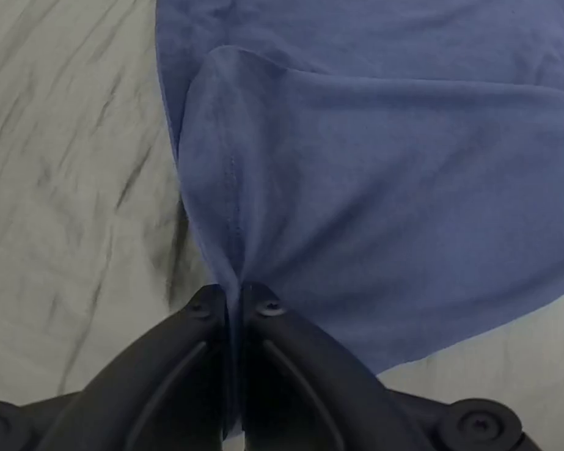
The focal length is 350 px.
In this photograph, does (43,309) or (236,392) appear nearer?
(236,392)

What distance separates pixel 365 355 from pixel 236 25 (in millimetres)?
189

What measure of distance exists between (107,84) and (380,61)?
0.522ft

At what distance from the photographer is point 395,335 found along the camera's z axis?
6.33 inches

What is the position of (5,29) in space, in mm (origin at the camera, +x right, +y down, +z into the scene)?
(-180, -119, 150)

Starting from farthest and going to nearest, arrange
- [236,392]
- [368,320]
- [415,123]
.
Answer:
[415,123] → [368,320] → [236,392]

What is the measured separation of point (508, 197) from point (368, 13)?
149mm

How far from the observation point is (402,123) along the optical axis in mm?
182

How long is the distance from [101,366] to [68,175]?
0.089 m

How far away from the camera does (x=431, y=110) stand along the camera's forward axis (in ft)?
0.614

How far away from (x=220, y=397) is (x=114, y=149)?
120mm

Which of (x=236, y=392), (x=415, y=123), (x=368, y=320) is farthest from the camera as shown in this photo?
(x=415, y=123)

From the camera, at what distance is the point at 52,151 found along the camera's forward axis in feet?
0.467

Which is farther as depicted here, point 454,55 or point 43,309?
point 454,55

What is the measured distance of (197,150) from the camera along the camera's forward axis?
0.151 m

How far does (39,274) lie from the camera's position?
130mm

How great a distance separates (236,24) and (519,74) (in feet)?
0.706

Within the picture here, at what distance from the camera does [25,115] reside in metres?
0.143

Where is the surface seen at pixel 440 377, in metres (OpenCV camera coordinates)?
(0.081, 0.080, 0.159)

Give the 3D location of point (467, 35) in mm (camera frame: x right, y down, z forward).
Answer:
(146, -132, 213)

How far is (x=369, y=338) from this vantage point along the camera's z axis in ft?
0.520

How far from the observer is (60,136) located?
0.145m
